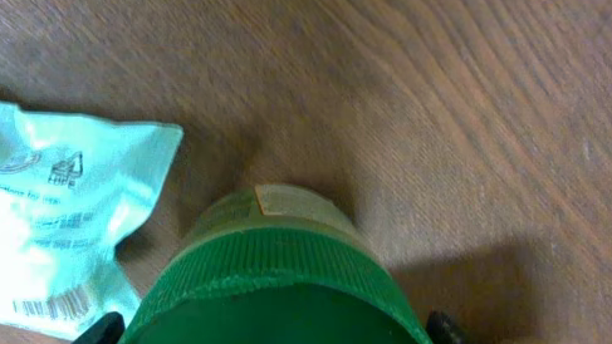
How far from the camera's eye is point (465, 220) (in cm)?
16.3

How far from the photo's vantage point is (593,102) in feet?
0.528

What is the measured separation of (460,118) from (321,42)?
2.31 inches

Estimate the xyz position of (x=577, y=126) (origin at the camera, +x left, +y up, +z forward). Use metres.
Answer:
(-0.101, 0.017, 0.162)

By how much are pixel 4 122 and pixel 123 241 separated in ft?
0.190

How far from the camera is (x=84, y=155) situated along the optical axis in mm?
111

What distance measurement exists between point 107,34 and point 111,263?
80 mm

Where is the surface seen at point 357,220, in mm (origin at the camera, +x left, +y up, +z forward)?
(-19, -19, 159)

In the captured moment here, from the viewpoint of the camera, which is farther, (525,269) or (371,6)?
(525,269)

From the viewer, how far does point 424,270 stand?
0.165 m

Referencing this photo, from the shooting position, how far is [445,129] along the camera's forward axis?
0.157 metres

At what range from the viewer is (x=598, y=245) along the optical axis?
0.171 m

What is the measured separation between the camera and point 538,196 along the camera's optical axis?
0.540 feet

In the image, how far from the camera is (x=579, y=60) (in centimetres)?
15.8

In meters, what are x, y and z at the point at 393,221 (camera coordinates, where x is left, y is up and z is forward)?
(-0.034, -0.019, 0.161)

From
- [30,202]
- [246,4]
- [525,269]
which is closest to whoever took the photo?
[30,202]

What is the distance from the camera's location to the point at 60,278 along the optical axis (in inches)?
4.33

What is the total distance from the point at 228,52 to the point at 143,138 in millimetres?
47

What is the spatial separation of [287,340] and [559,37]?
0.492 ft

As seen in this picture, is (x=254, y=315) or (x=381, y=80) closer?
(x=254, y=315)

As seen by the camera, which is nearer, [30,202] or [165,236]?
[30,202]

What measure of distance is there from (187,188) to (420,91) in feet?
0.305

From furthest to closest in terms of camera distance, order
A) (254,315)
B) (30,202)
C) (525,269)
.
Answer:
1. (525,269)
2. (30,202)
3. (254,315)
